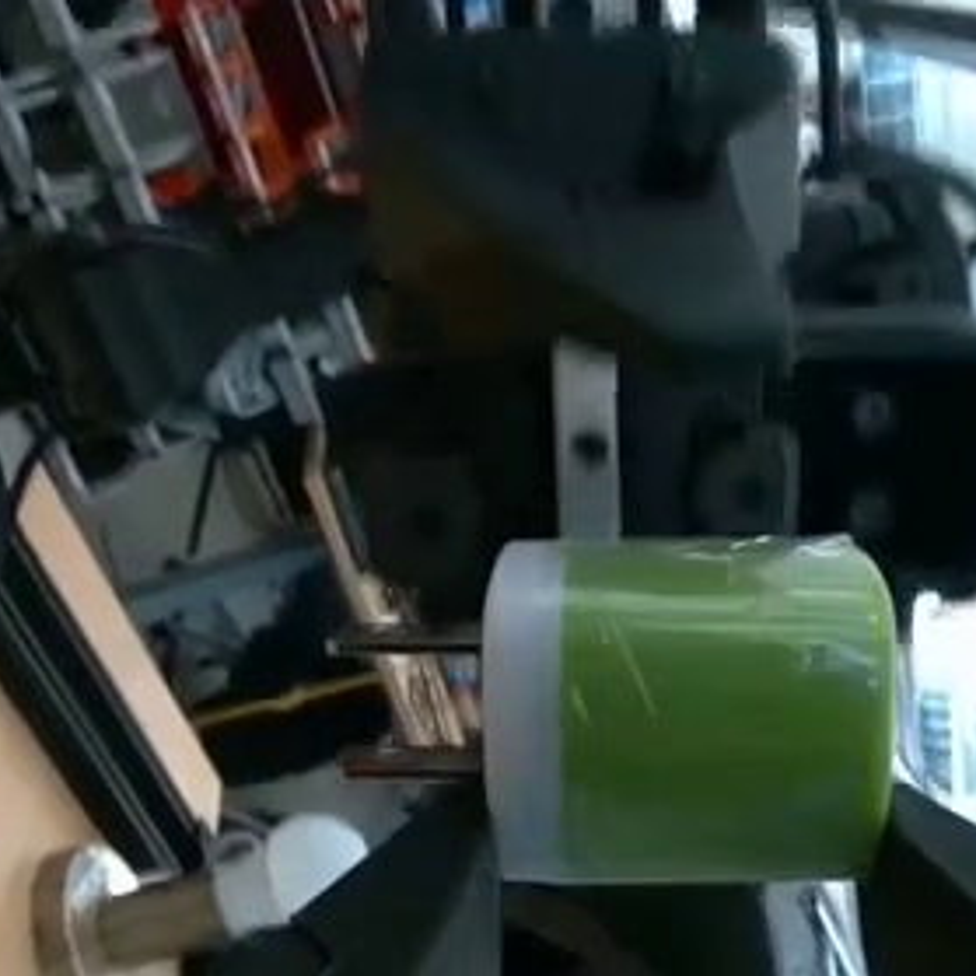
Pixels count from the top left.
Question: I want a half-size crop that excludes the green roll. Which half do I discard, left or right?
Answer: right

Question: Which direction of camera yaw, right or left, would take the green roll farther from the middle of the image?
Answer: left

